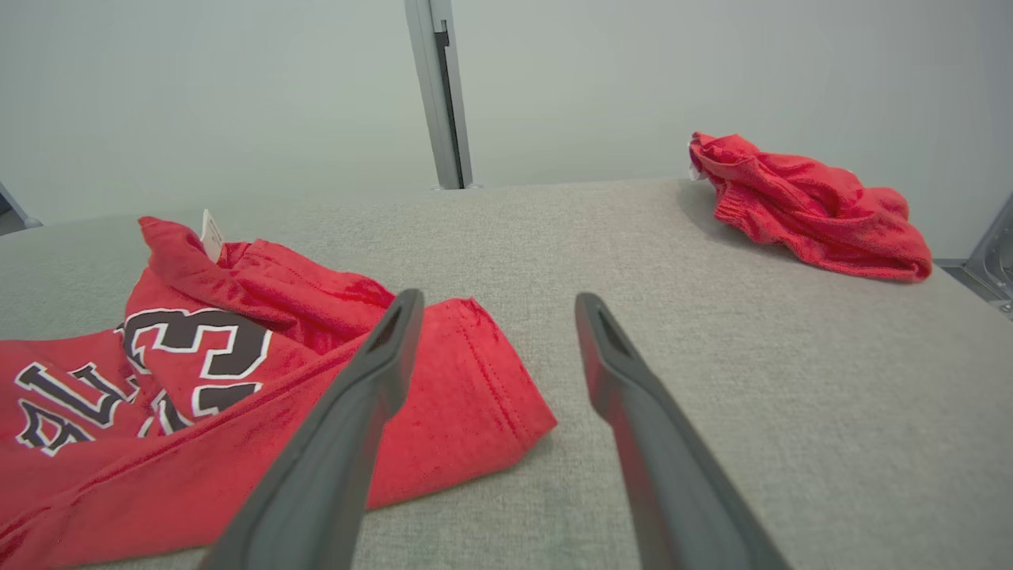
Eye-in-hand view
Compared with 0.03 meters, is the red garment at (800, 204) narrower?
No
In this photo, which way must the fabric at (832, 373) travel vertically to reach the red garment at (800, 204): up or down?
up
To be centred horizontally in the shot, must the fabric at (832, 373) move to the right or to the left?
left
